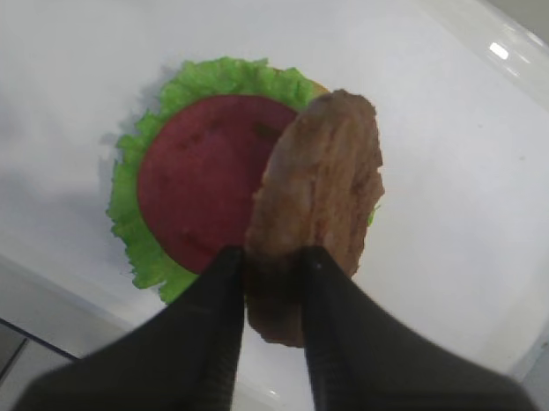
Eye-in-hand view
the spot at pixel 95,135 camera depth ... 8.1 in.
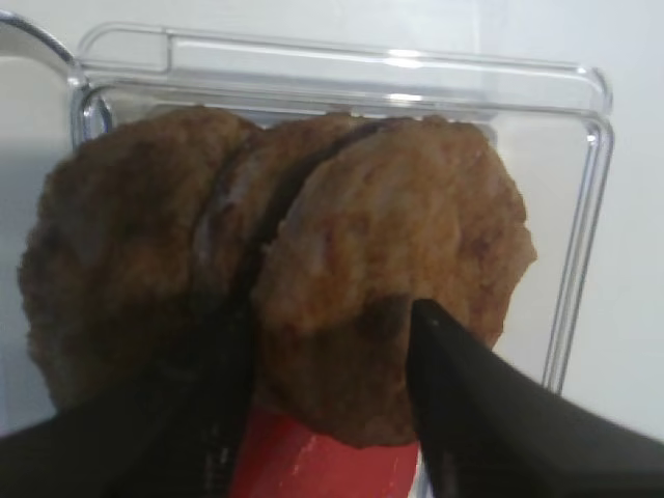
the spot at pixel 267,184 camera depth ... 4.7 in.
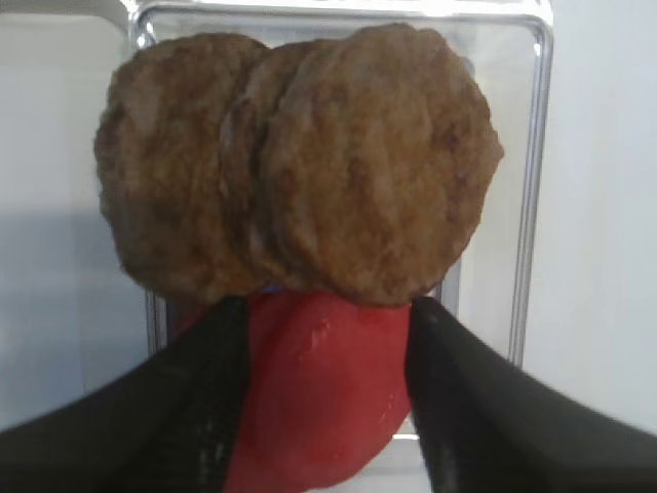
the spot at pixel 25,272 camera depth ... 8.1 in.
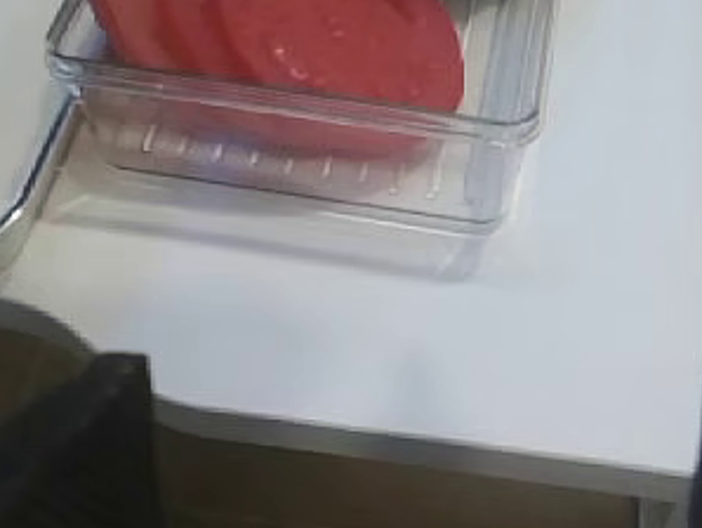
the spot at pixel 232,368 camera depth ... 12.2 in.
